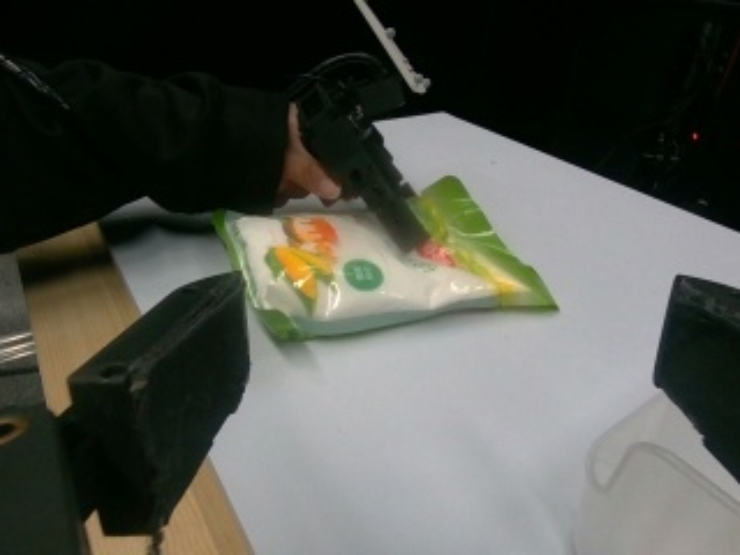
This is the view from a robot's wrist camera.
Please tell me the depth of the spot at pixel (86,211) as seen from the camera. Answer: approximately 0.359 m
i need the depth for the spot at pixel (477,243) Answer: approximately 0.380 m
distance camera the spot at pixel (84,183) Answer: approximately 0.345 m
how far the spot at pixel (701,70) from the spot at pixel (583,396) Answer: approximately 2.029 m
